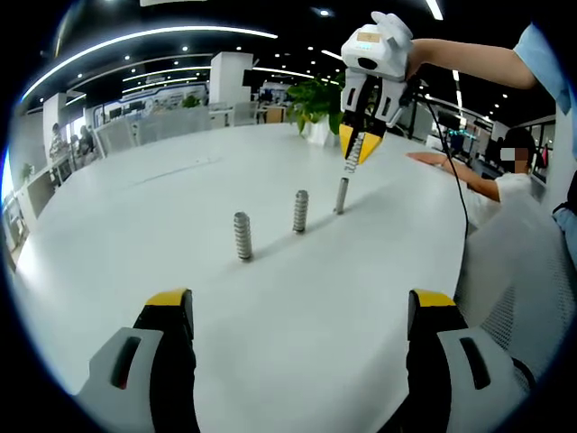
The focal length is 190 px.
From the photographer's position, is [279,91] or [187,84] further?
[279,91]

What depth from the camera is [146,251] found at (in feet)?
0.632

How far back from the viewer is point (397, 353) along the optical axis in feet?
0.379

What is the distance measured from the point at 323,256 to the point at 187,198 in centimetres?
26.2

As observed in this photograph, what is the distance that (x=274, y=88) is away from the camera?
5152 millimetres

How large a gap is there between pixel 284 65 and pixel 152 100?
4.190 m

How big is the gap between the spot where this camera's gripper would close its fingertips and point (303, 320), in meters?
0.052

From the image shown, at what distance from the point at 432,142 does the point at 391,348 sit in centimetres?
528.9

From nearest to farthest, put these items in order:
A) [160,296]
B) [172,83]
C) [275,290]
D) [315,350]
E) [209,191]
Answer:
[160,296] → [315,350] → [275,290] → [209,191] → [172,83]

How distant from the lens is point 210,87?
4.100 meters

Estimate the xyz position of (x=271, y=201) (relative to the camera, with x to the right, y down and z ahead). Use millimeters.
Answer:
(-41, -15, 320)

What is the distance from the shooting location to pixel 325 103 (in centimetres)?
57.2

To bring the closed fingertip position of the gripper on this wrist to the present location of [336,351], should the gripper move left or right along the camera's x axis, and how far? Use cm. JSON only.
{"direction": "right", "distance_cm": 3.0}

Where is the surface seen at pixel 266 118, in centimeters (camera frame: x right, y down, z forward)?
(-69.1, -212.9, 403.6)

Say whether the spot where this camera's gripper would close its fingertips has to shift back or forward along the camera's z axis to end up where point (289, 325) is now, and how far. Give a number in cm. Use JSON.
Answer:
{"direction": "forward", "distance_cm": 2.9}

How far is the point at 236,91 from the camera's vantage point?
13.981 ft

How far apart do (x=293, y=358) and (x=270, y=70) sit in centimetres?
665.9

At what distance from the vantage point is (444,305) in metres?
0.067

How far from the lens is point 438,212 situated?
33.4 cm

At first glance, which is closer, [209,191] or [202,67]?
[209,191]

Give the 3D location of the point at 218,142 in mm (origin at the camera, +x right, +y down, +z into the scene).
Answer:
(-315, -277, 695)

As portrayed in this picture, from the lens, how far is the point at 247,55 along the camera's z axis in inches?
153.09

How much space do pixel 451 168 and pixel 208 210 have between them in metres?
0.929

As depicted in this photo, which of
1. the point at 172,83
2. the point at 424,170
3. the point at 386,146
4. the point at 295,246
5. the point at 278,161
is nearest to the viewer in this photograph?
the point at 295,246

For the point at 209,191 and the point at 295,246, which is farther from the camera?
the point at 209,191

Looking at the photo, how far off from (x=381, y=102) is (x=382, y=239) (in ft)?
0.617

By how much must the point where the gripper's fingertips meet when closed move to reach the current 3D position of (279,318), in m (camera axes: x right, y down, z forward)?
(-0.018, 0.038, 0.034)
